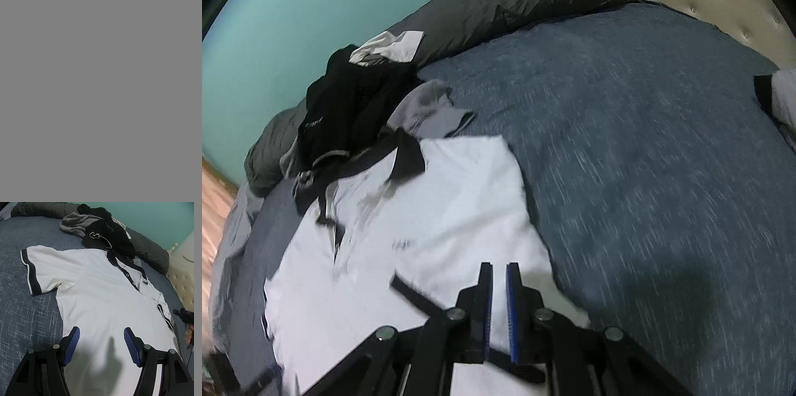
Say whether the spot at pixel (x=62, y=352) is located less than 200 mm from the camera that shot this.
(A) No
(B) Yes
(B) Yes

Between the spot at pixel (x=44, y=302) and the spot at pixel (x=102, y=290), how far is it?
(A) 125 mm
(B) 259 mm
(A) 125 mm

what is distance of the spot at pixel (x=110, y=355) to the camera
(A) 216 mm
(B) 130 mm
(B) 130 mm

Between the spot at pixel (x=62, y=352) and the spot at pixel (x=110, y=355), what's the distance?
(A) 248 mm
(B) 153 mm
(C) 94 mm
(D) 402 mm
(C) 94 mm

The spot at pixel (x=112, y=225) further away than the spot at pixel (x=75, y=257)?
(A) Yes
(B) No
(A) Yes

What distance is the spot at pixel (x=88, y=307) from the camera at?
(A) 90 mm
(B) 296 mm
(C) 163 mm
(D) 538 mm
(C) 163 mm

